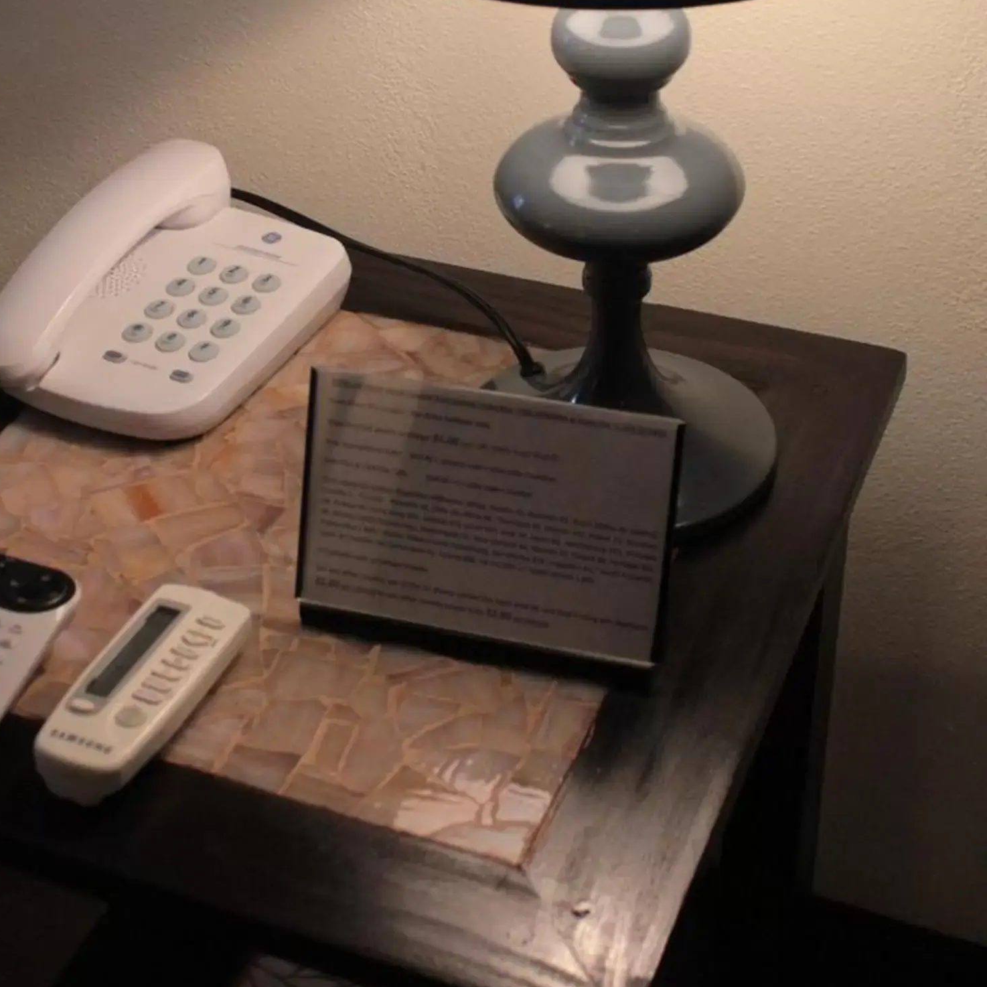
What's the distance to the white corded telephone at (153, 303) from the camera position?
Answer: 150.5 cm
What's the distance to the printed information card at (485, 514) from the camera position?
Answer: 130.9 cm
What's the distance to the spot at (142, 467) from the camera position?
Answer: 144.7 cm
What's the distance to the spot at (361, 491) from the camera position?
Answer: 132.1 cm
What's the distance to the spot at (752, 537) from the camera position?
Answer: 138.2 cm
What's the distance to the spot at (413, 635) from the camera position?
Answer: 132.5 cm
